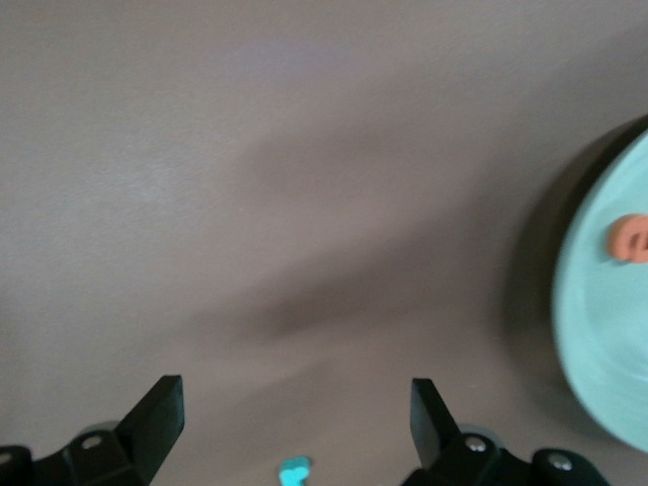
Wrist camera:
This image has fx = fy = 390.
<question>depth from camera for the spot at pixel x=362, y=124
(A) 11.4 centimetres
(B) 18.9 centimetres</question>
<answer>B</answer>
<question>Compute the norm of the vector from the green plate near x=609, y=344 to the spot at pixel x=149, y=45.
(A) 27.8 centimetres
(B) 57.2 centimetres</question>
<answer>A</answer>
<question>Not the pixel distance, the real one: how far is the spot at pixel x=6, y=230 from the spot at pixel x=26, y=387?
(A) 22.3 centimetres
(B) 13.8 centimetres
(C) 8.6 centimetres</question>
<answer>C</answer>
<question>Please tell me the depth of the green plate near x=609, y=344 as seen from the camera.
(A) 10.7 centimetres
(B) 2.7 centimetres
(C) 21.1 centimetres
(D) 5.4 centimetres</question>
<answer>C</answer>
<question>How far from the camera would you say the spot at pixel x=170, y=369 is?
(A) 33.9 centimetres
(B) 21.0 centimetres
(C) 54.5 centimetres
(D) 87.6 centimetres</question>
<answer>B</answer>
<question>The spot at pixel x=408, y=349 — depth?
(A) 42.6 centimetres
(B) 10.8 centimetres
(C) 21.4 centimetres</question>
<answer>C</answer>
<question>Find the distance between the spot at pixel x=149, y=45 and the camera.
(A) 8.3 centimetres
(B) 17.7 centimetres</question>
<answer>B</answer>
